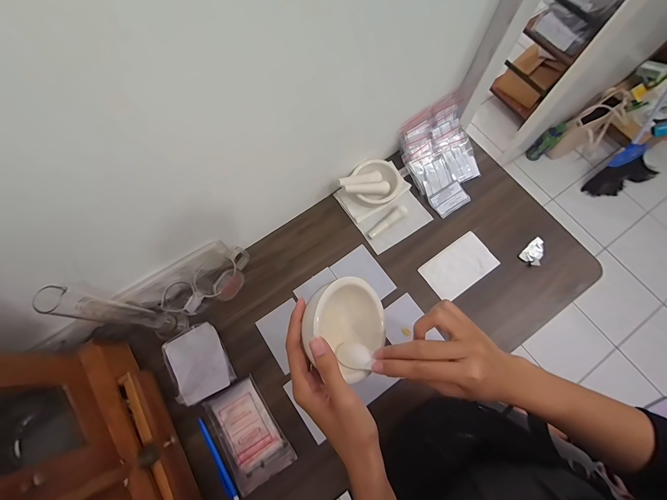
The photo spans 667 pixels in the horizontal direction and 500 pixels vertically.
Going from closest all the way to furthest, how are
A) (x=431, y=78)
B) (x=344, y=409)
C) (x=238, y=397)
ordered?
(x=344, y=409), (x=238, y=397), (x=431, y=78)

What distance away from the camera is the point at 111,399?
44.5cm

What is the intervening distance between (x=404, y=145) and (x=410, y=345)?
0.47m

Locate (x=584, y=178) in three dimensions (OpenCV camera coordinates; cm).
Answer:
(122.5, -34.8, 150.3)

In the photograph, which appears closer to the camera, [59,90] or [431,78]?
[59,90]

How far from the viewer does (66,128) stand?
406 millimetres

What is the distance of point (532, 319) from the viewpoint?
58.2 centimetres

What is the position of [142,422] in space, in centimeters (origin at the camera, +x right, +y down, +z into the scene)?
(-27.6, 24.9, 44.4)

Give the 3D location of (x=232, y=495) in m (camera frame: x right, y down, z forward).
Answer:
(-0.159, 0.389, 0.488)

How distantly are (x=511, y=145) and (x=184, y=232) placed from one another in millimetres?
1615

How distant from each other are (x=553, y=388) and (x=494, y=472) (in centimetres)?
15.6

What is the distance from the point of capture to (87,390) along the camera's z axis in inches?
17.15

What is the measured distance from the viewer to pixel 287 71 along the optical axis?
535mm

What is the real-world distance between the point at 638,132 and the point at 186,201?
2015mm

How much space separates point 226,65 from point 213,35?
0.142 feet

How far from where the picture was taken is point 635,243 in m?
1.40

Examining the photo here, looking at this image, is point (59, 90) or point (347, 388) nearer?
point (347, 388)

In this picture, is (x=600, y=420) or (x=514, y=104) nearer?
(x=600, y=420)

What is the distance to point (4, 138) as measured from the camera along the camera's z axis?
353 mm

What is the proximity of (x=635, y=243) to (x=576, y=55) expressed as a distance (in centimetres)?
86.4

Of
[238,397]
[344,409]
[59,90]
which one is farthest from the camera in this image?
[238,397]

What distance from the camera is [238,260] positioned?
1.994ft

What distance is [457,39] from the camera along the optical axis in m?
0.52
